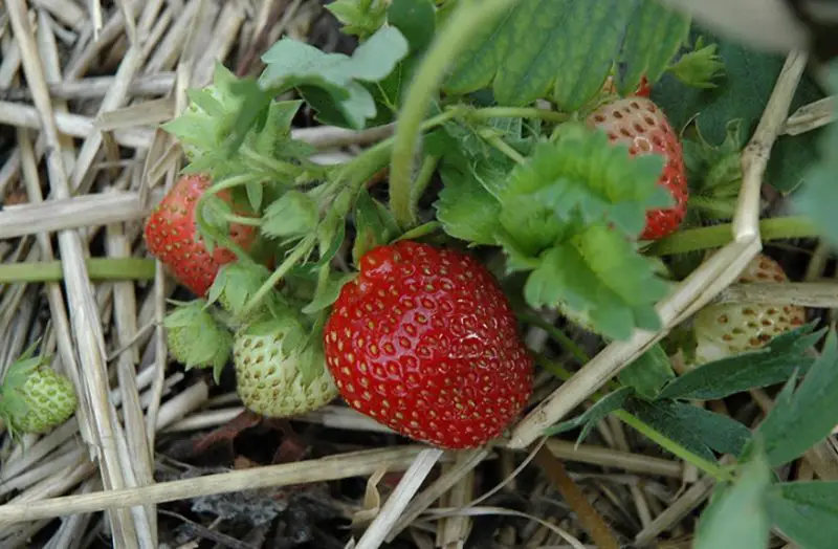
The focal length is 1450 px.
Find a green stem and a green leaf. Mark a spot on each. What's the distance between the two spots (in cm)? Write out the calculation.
Green stem: pixel (726, 235), depth: about 22.9 cm
Green leaf: pixel (742, 105), depth: about 24.9 cm
Gap in the image plane: about 2.4 cm
Depth gap = 24.9 - 22.9 = 2.0 cm
Distance = sqrt(gap in the image plane^2 + depth gap^2) = sqrt(2.4^2 + 2.0^2) = 3.1 cm
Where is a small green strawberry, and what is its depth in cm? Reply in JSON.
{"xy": [745, 317], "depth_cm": 24.6}
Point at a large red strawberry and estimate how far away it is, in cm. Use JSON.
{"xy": [428, 346], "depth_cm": 23.3}
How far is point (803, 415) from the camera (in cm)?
20.3
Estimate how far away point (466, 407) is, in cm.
23.7
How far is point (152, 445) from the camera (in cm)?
26.8
